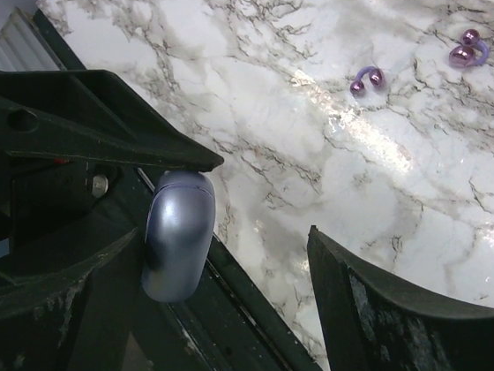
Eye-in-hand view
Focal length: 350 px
The glossy purple earbud at pixel (463,55) within 10 cm of the fingers' ends? (yes/no)
no
